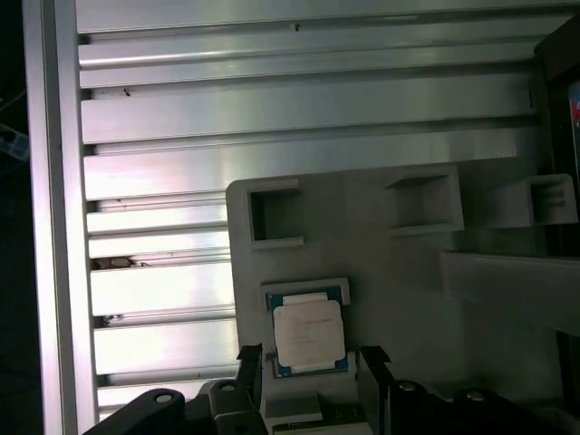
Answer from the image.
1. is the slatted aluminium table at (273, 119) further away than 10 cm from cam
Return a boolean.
True
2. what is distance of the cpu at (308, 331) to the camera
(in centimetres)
About 22.5 cm
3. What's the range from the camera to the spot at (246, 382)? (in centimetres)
About 11.5 cm
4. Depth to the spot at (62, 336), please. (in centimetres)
About 24.2 cm
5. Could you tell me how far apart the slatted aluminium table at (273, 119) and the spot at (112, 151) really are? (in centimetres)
About 11.5 cm
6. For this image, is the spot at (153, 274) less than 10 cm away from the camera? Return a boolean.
False
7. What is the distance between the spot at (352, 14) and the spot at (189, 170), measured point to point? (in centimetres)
About 16.2 cm
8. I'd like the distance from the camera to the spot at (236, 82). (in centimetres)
About 25.3 cm
